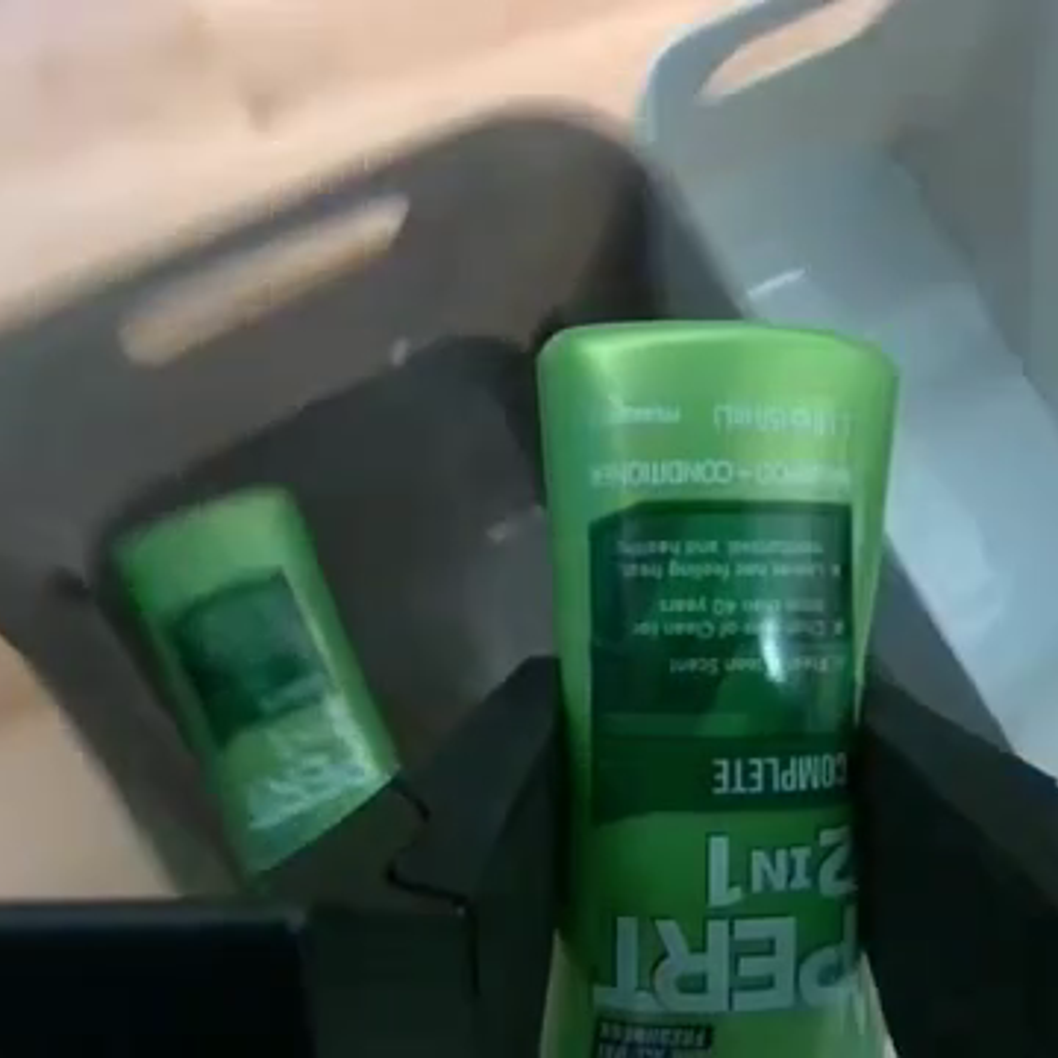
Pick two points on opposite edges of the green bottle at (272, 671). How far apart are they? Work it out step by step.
True size ≈ 3.5 cm
Edges: (174, 710), (344, 643)
Size in pixels = √((344 − 174)² + (710 − 643)²) = 183 px
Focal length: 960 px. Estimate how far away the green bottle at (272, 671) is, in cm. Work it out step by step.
Depth = focal length × true size / size in pixels = 960 × 3.5 / 183 = 18.4 cm
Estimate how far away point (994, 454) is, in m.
0.295
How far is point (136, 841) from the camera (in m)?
0.204
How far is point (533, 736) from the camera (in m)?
0.084
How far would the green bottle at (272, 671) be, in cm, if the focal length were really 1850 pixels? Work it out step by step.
Depth = focal length × true size / size in pixels = 1850 × 3.5 / 183 = 35.4 cm
